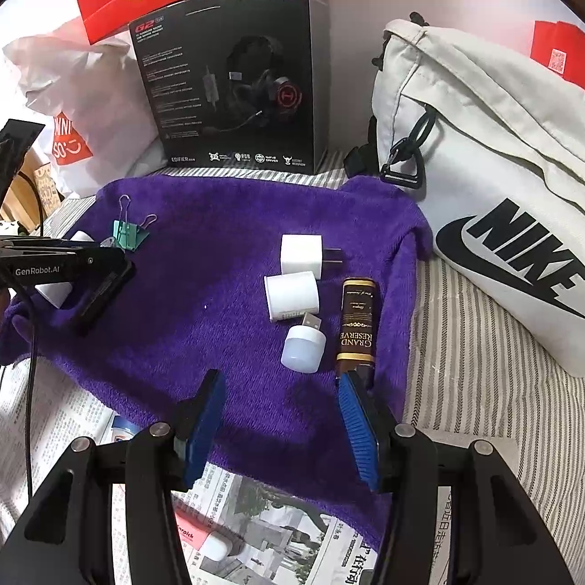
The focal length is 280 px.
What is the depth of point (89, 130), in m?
0.222
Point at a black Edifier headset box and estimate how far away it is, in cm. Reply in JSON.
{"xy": [237, 80], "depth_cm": 21.3}
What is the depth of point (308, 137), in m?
0.255
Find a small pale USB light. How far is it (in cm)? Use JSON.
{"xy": [304, 344], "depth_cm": 15.3}
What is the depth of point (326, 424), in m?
0.146
